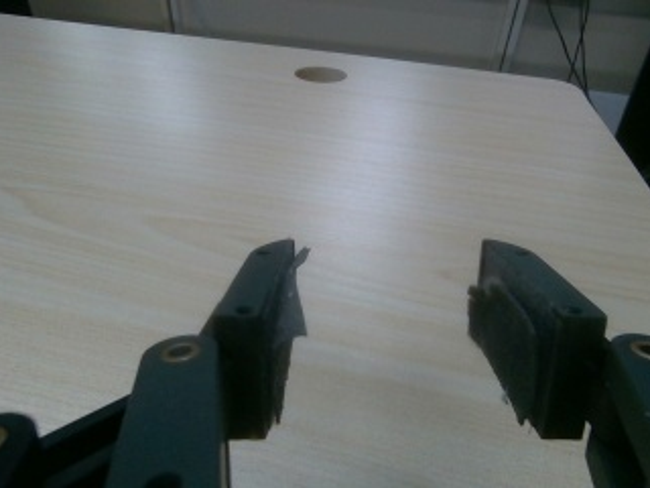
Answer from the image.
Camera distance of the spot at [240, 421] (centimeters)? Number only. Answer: 7.6
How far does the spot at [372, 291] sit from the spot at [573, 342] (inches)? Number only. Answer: 4.8
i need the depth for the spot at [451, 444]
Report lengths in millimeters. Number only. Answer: 135
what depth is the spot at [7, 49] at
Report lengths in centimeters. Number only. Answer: 43.5
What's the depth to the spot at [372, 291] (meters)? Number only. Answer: 0.187
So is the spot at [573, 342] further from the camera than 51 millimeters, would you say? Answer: yes
